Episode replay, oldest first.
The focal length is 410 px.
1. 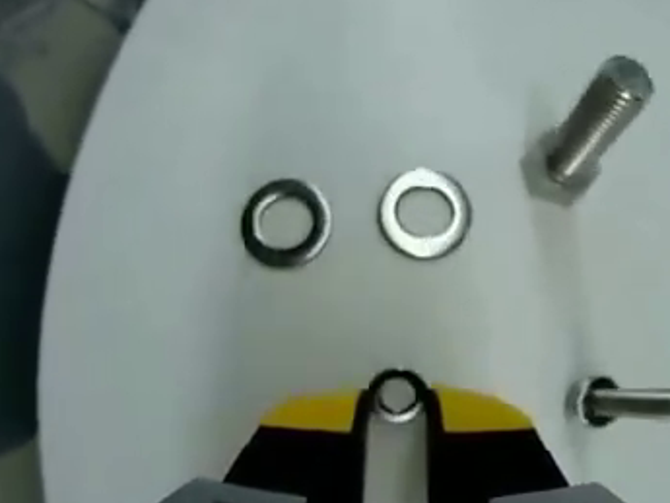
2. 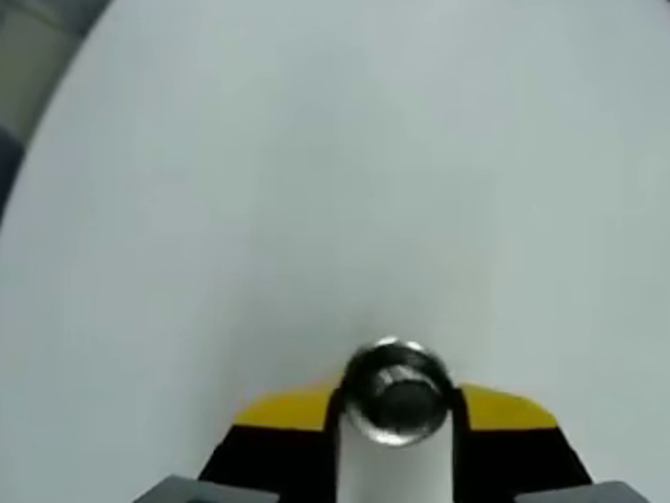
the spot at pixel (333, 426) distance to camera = 9.3 centimetres
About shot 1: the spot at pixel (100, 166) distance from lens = 17.9 centimetres
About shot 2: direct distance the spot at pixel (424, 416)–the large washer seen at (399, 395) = 1.0 centimetres
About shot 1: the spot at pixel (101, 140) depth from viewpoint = 18.3 centimetres
